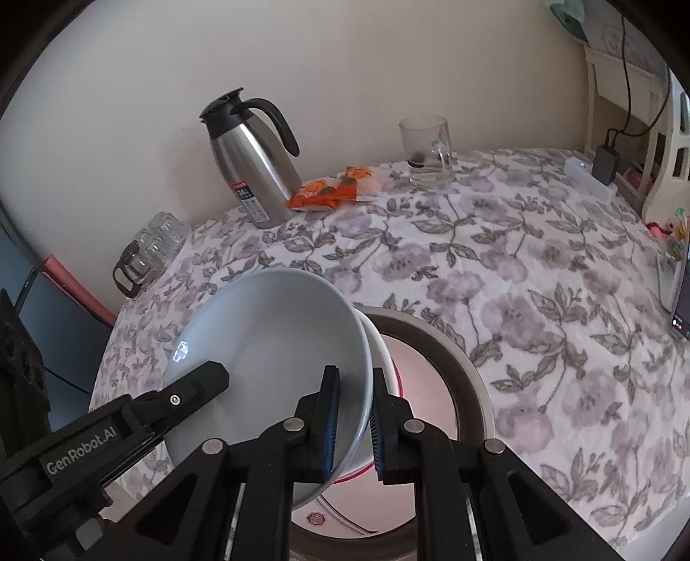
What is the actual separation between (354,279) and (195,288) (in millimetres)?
344

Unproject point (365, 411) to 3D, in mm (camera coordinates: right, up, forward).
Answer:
(5, -36, 85)

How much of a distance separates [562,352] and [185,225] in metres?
0.84

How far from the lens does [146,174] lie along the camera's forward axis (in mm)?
522

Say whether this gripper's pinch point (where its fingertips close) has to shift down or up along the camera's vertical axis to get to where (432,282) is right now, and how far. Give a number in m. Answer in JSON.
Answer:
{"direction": "up", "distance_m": 0.063}

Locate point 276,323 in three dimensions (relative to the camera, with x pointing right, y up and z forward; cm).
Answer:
(-3.9, -1.0, 13.8)

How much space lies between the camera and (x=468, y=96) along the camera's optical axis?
37.6cm

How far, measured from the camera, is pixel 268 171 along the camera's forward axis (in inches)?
16.22

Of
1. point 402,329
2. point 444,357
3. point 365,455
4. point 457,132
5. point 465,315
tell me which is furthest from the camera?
point 457,132

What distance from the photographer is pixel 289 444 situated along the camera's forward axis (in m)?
0.07

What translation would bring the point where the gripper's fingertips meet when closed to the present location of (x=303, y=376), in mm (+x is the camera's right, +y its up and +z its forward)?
(-25, 0, 2)

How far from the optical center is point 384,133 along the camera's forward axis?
475 mm

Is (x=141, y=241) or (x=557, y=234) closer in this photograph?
(x=557, y=234)

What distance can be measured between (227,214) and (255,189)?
0.24 m

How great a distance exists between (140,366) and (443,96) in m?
0.83

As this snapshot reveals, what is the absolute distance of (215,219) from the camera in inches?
24.76

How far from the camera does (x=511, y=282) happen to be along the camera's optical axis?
0.27 meters

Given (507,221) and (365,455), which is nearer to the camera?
(365,455)

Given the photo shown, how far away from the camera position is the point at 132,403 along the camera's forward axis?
0.07m

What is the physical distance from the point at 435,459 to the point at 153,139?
31.62 inches

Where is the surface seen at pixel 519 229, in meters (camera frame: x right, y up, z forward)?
(0.239, 0.106, 0.310)

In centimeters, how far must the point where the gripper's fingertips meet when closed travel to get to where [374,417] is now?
4.3

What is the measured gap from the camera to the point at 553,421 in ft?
0.59

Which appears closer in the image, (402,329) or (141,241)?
(402,329)

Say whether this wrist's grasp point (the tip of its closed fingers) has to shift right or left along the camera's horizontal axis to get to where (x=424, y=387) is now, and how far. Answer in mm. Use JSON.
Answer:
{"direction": "right", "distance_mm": 57}

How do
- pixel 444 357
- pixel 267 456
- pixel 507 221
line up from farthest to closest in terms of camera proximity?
1. pixel 507 221
2. pixel 444 357
3. pixel 267 456

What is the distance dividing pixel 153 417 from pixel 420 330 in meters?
0.20
